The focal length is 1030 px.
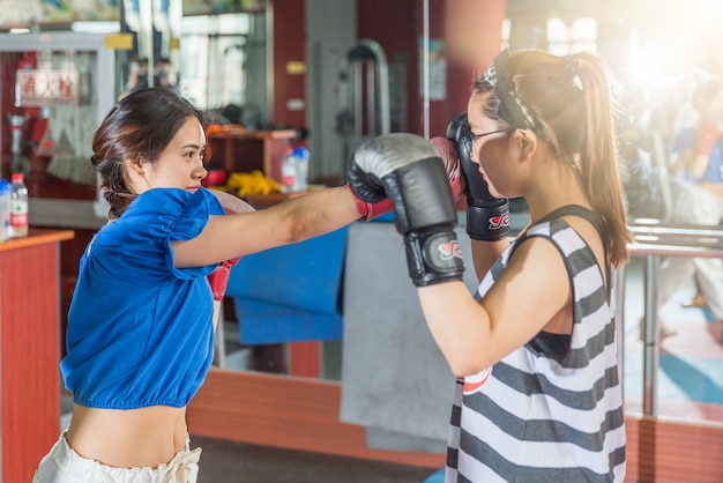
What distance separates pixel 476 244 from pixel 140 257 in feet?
2.24

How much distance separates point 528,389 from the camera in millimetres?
1643

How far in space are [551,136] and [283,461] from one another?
9.91 feet

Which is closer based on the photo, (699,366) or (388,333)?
(388,333)

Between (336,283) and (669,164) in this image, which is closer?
(336,283)

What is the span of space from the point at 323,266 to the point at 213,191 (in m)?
2.30

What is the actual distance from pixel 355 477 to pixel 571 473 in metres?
2.65

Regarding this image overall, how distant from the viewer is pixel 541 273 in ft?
5.08

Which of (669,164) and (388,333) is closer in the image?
(388,333)

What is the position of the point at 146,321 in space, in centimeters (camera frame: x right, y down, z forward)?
(-40, 15, 191)

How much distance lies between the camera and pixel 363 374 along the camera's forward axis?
14.0 feet

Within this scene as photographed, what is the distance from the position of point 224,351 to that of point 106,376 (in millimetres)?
2933

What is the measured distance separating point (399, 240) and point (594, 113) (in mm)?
2552

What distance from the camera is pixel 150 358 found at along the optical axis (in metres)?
1.93

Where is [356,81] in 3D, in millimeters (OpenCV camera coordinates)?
(-61, -1872, 12031)

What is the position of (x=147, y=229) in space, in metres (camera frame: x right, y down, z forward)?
(-0.37, -0.02, 1.77)

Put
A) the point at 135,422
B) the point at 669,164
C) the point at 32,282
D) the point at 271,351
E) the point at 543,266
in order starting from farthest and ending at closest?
1. the point at 669,164
2. the point at 271,351
3. the point at 32,282
4. the point at 135,422
5. the point at 543,266

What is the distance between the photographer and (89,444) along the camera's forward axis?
1.95 metres

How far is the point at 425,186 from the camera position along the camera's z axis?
155 cm

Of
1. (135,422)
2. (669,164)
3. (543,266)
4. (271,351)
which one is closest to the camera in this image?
(543,266)

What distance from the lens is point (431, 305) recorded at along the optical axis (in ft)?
5.01

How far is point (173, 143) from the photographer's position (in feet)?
6.62

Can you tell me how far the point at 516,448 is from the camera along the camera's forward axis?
1641mm
